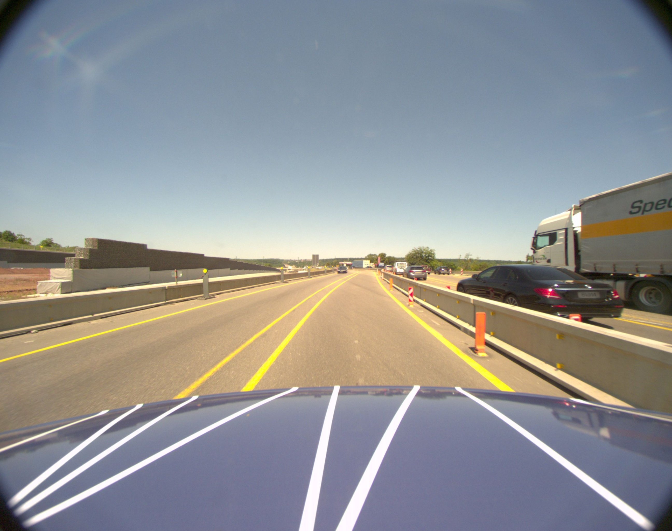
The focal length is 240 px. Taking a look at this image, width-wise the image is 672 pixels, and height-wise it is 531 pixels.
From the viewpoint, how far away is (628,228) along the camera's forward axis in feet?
24.7

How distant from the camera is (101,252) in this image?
23757 millimetres

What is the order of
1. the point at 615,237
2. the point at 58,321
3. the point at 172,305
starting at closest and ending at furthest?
the point at 58,321
the point at 615,237
the point at 172,305

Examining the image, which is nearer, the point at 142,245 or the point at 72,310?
the point at 72,310

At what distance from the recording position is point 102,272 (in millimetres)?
23521

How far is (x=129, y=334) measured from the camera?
6041mm

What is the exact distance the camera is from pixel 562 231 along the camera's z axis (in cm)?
1018

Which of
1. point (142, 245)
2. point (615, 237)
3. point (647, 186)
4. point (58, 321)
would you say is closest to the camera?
point (58, 321)

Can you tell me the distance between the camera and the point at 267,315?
319 inches

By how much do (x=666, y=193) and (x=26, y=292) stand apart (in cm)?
3961

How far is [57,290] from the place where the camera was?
19451mm

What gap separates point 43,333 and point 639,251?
663 inches

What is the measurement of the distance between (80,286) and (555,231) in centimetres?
3461

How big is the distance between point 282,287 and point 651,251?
17403 millimetres

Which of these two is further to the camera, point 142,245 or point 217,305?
point 142,245

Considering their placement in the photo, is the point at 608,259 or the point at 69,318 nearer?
the point at 69,318

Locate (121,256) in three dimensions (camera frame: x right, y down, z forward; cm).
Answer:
(-2425, -133, 2656)

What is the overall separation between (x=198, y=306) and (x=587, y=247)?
1607 cm

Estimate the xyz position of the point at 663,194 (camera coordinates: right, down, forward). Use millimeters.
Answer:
(9124, -2051, 6612)

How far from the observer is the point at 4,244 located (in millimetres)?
50431

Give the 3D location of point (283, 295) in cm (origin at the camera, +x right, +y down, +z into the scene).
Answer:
(-301, 155, 1316)

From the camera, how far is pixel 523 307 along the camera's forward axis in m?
5.86

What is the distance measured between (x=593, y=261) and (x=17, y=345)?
1702 centimetres
